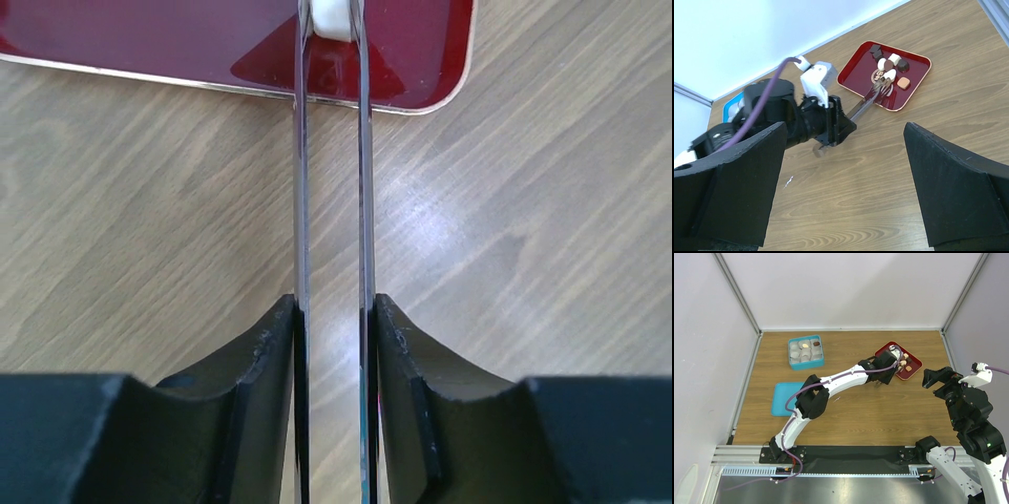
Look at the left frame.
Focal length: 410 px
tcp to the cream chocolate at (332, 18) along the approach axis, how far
11.9 cm.
